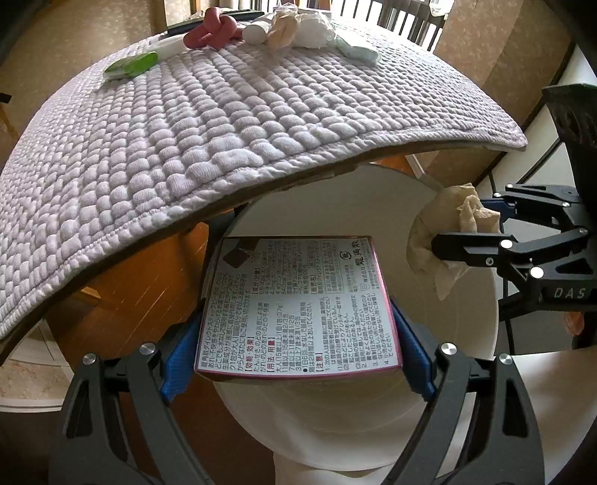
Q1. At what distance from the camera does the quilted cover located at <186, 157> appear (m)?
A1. approx. 0.087 m

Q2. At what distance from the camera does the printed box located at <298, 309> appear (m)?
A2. approx. 0.092 m

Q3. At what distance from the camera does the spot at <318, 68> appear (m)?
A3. approx. 0.136 m

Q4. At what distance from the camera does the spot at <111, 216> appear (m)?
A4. approx. 0.072 m

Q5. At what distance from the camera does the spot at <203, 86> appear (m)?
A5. approx. 0.115 m

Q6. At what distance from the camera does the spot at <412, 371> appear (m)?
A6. approx. 0.069 m

